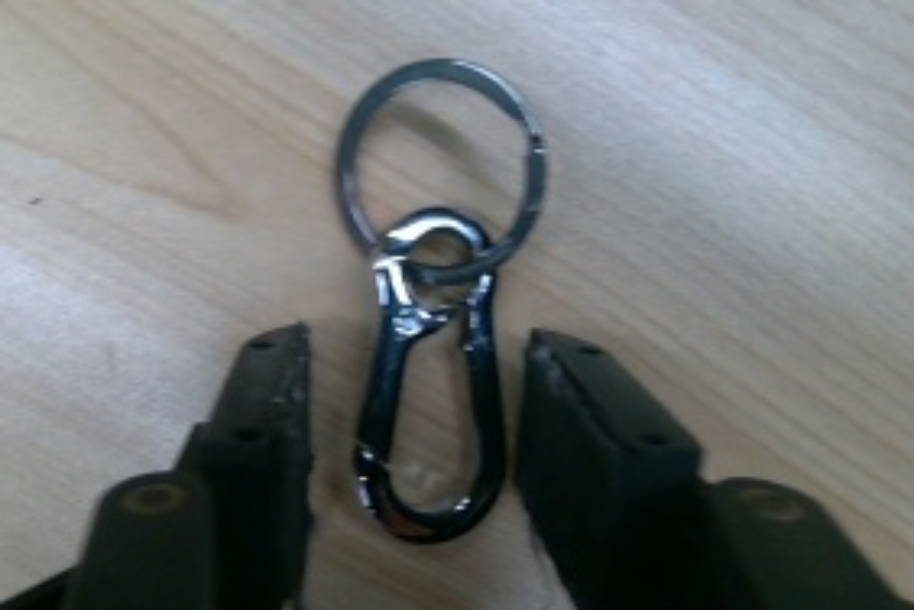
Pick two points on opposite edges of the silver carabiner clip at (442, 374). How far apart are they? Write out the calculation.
Actual size: about 1.9 cm
Edges: (371, 374), (497, 374)
Size in pixels = 497 - 371 = 126 px
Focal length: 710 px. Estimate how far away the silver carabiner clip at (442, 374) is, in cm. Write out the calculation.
Depth = focal length * actual size / size in pixels = 710 * 1.9 / 126 = 10.7 cm
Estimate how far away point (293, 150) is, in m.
0.103
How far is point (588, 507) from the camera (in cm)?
7.5
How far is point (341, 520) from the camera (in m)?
0.111
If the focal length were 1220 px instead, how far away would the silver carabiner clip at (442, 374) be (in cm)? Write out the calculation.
Depth = focal length * actual size / size in pixels = 1220 * 1.9 / 126 = 18.4 cm
